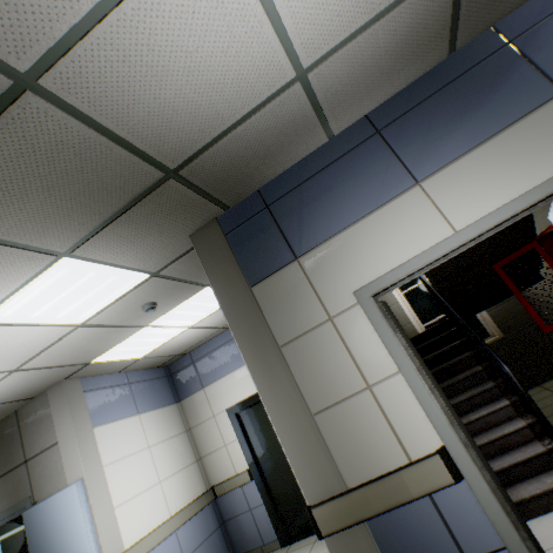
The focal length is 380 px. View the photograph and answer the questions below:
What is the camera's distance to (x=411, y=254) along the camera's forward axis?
8.39ft

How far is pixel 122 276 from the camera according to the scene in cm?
326

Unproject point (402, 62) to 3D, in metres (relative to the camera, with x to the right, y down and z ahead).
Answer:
(0.84, -1.44, 2.44)

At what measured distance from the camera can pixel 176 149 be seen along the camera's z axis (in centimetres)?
218

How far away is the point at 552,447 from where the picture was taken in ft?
12.5

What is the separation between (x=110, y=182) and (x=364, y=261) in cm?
174

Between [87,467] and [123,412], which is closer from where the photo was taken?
[87,467]

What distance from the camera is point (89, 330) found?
398 cm

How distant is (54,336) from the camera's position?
3.70m

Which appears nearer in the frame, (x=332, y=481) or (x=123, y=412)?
(x=332, y=481)

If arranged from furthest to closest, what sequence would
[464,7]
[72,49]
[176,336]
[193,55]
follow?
[176,336], [464,7], [193,55], [72,49]

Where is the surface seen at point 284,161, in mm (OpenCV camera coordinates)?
(59, -897, 2840)

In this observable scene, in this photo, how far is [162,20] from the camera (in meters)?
1.46

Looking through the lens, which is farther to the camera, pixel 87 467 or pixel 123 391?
pixel 123 391

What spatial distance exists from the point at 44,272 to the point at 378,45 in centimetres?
274

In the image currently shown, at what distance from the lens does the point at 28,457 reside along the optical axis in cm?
507

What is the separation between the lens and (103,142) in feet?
6.17

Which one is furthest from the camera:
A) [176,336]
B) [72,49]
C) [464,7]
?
[176,336]

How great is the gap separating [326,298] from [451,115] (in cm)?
154

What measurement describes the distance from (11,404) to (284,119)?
5117 millimetres

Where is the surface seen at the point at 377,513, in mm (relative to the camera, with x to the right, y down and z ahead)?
(594, 1399, 2405)

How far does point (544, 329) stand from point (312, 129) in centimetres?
416

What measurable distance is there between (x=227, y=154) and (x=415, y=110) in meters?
1.40
